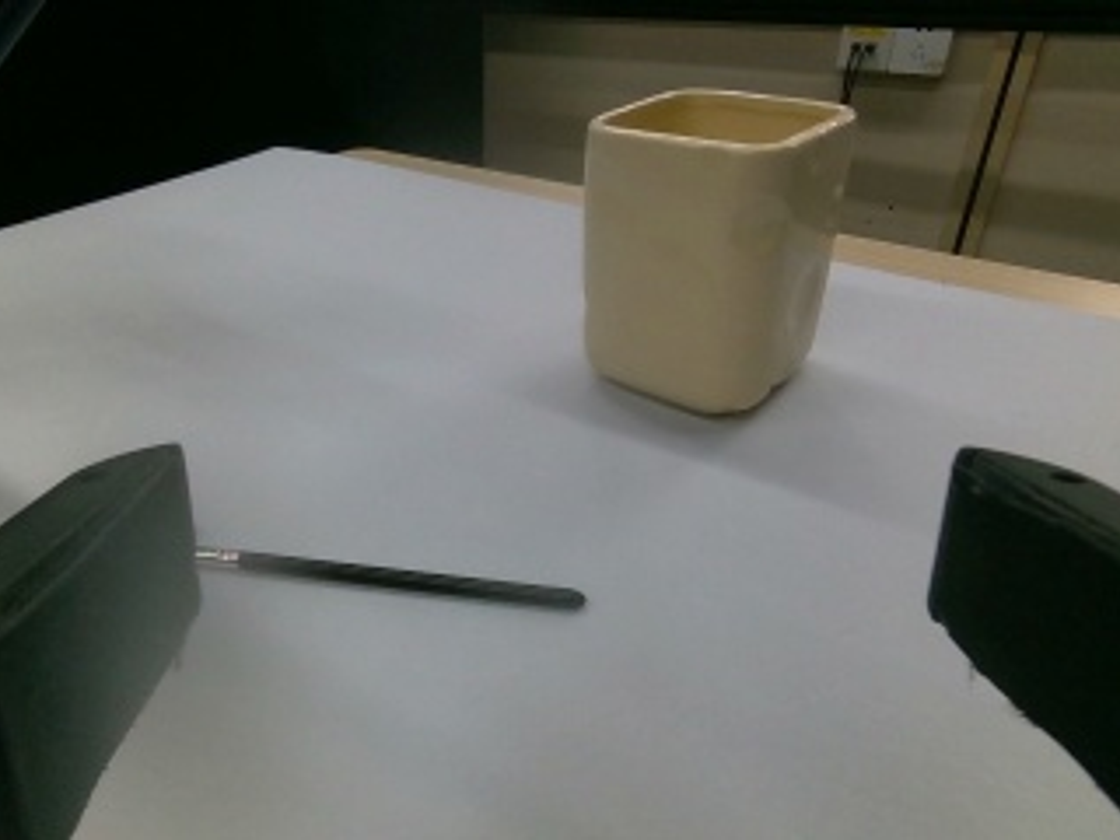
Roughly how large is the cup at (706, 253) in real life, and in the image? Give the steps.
True size: about 13.4 cm
Endpoints: (688, 407), (725, 94)
Apparent size = sqrt((725 - 688)^2 + (407 - 94)^2) = 315 px
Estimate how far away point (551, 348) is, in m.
0.367
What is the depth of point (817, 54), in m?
1.341
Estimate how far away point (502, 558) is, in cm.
25.0
